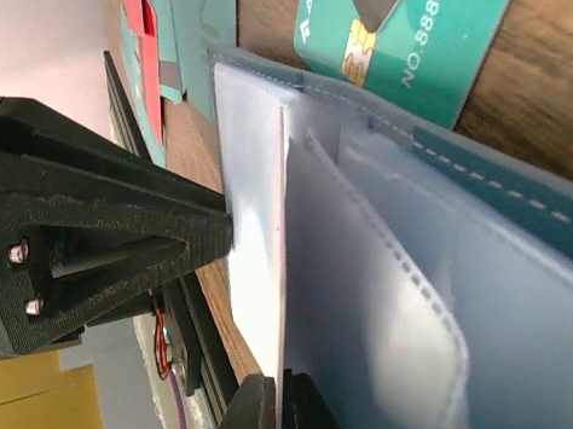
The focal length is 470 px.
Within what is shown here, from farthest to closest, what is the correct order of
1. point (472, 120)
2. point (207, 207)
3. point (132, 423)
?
point (132, 423) → point (207, 207) → point (472, 120)

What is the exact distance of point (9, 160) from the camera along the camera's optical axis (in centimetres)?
12.4

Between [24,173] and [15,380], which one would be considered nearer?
[24,173]

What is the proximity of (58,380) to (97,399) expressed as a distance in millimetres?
312

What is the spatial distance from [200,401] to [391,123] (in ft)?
1.017

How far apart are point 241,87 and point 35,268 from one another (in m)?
0.083

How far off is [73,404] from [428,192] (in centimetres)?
367.2

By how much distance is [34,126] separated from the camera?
0.143 metres

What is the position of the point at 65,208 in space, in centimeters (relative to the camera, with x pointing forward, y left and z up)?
(12.6, 6.0, 0.2)

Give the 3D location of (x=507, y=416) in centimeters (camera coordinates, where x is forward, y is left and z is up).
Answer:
(5.9, -2.8, -2.5)

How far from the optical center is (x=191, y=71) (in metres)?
0.195

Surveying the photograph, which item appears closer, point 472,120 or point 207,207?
point 472,120

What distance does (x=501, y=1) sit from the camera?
0.061m

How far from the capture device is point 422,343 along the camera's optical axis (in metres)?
0.070

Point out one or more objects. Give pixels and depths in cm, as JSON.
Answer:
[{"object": "white card", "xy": [254, 243], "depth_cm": 12.7}, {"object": "teal numbered card", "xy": [417, 13], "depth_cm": 7.4}, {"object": "holder", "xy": [538, 231], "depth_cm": 5.5}]

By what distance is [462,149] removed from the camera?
0.212ft

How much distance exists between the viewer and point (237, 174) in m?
0.128

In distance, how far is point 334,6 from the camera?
0.309ft
